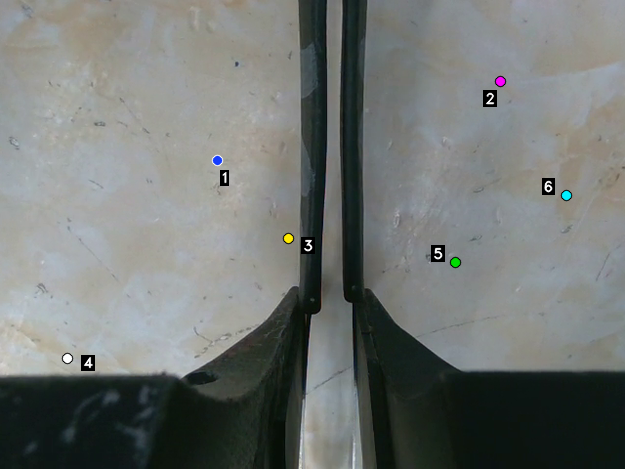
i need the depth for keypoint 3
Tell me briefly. The range from the camera to keypoint 3 is 0.149 meters.
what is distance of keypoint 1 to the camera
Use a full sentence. In this image, the depth of keypoint 1 is roughly 0.142 meters.
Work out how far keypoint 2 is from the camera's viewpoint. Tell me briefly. Judging by eye, keypoint 2 is 0.130 meters from the camera.
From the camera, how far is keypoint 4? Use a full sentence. From where the picture was taken, keypoint 4 is about 0.167 meters away.
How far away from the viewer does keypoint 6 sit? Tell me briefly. Judging by eye, keypoint 6 is 0.140 meters from the camera.
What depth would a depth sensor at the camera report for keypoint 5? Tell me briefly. Keypoint 5 is at a depth of 0.149 meters.
